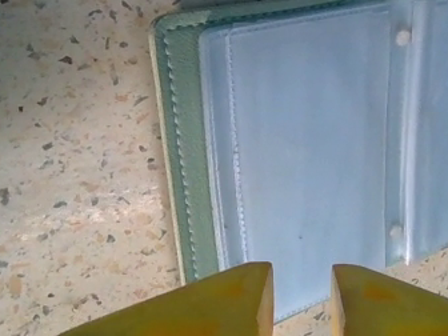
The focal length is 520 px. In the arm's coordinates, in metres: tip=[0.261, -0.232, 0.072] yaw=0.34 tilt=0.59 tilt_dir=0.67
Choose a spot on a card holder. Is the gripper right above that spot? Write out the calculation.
Card holder: at (362, 142)
Spot straight below the gripper: (193, 179)
Offset right in the image ~ 0.054 m
Offset up in the image ~ 0.000 m
Image right, in the arm's axes = (cos(yaw), sin(yaw)) = (cos(0.34), sin(0.34)) = (0.943, 0.333)
Image up, in the arm's axes = (-sin(yaw), cos(yaw)) = (-0.333, 0.943)
Move = offset right * image right + offset up * image up = 0.054 * (0.943, 0.333) + 0.000 * (-0.333, 0.943) = (0.051, 0.018) m
Goal = tip + move = (0.261, -0.232) + (0.051, 0.018) = (0.312, -0.214) m
Distance to move = sqrt(0.051**2 + 0.018**2) = 0.054 m
Lined up (within 0.02 m)? 0.054 >= 0.02, so no
